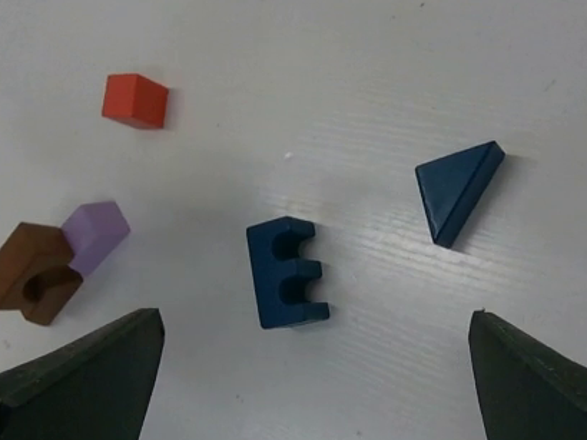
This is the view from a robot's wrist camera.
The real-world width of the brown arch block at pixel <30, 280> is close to 0.061 m.
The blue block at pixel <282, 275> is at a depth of 0.307 m.
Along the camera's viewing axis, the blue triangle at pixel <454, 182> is 0.270 m out.
